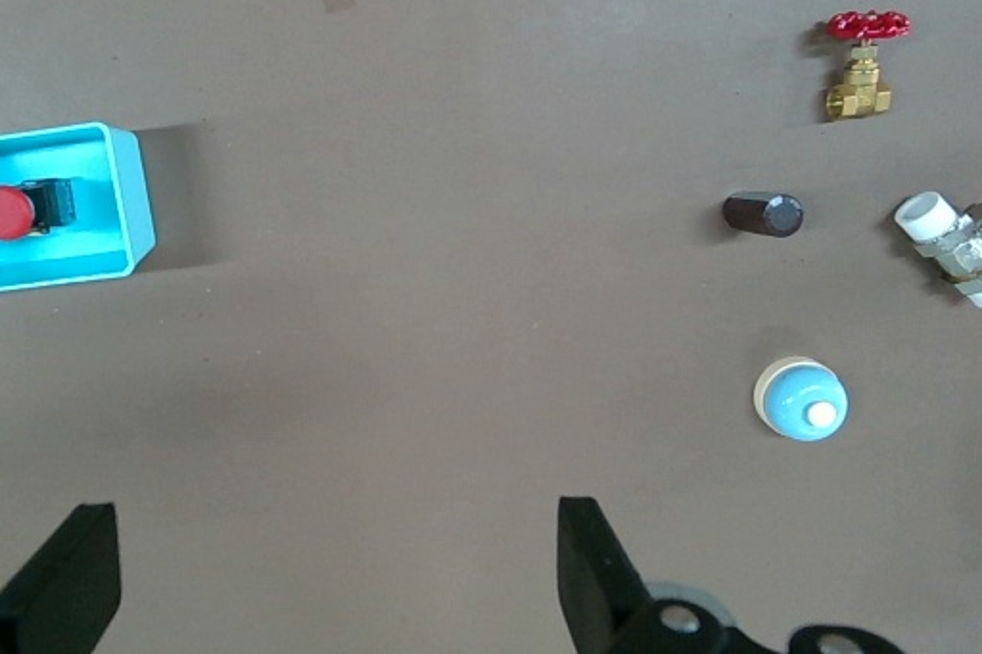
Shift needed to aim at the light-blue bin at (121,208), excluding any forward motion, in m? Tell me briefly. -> About 0.178 meters to the left and 0.051 meters up.
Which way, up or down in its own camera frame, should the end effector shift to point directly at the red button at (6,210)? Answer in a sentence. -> I'd say up.
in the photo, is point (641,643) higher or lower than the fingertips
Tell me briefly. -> Point (641,643) is lower in the photo.
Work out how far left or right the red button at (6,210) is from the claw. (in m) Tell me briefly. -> 0.254 meters to the left, approximately.
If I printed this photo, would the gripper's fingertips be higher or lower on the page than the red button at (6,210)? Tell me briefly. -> In the photo, the gripper's fingertips appear lower than the red button at (6,210).
